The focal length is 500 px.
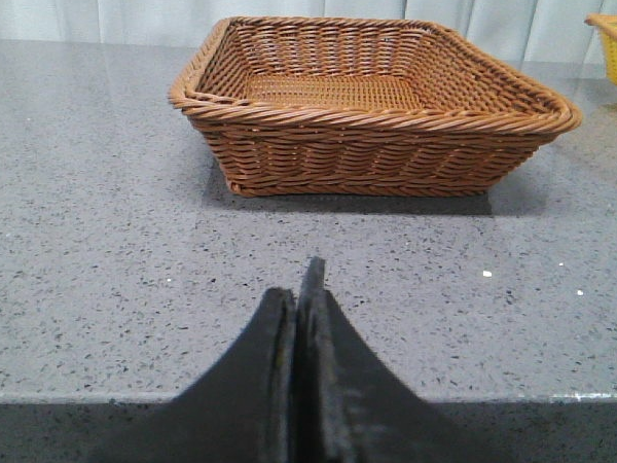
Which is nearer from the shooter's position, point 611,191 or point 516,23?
point 611,191

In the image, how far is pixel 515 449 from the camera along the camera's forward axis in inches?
7.84

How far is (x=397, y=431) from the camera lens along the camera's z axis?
6.4 centimetres

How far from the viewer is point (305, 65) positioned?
560 mm

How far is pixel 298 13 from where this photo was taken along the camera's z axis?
716mm

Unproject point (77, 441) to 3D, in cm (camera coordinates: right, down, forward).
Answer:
(-8.4, 7.6, 18.7)

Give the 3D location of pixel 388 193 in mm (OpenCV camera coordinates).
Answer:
(52, -24, 327)

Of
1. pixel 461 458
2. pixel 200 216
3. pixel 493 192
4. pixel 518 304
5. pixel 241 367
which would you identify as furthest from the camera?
pixel 493 192

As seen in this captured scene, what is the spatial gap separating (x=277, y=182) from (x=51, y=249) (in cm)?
13.0

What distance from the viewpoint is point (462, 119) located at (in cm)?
27.1

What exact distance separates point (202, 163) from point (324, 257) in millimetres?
146

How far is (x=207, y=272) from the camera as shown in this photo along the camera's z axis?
251 millimetres

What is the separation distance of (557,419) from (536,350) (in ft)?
0.10

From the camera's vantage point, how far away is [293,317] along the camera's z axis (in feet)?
0.37

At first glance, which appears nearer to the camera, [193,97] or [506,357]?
[506,357]

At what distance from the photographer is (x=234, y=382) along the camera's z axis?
0.246 ft

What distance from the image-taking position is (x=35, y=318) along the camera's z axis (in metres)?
0.22

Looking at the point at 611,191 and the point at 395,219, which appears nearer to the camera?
the point at 395,219

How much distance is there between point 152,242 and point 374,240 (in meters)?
0.12

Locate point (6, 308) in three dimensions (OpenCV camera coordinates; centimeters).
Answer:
(-13.1, 3.3, 22.1)

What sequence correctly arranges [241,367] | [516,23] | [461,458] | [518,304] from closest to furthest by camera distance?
[461,458], [241,367], [518,304], [516,23]

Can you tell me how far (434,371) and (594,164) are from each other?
0.944ft

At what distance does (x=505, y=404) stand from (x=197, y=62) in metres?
0.29
